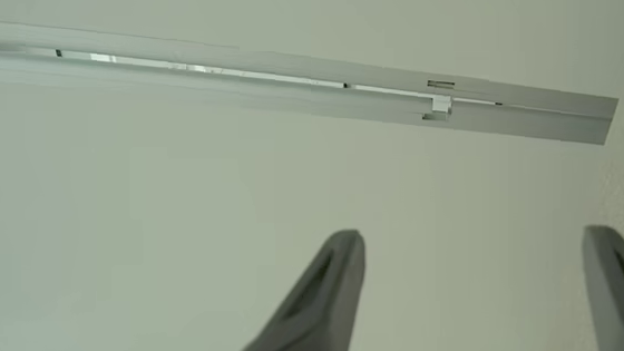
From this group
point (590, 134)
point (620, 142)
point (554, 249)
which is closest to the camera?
point (620, 142)

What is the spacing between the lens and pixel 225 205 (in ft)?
2.940

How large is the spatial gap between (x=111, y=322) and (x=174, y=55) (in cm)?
54.8

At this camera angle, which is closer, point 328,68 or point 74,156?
point 328,68

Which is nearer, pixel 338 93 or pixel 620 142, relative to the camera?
pixel 620 142

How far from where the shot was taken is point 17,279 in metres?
1.061

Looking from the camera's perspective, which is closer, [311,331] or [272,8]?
[311,331]

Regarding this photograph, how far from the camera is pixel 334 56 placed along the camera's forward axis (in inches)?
28.89

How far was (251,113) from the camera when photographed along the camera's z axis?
0.803 meters

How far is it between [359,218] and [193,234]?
268mm

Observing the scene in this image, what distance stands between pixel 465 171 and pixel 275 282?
38.2 centimetres

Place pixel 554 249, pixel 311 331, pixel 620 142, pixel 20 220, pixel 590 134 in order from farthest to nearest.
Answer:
1. pixel 20 220
2. pixel 554 249
3. pixel 590 134
4. pixel 620 142
5. pixel 311 331

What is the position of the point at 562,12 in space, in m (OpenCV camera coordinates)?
(0.303, -0.202, 0.631)

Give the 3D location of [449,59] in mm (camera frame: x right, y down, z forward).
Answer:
(176, -150, 697)

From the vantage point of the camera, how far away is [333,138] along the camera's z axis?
796 millimetres

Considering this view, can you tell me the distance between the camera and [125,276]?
1.015 meters

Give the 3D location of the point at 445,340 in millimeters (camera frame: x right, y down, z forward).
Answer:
(239, 303, 965)

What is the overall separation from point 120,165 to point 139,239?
0.136m

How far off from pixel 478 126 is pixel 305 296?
0.685m

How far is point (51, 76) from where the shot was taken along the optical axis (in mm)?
796

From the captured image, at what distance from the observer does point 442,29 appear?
2.229 ft

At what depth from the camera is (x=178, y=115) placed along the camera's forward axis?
827mm

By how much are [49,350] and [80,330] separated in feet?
0.320
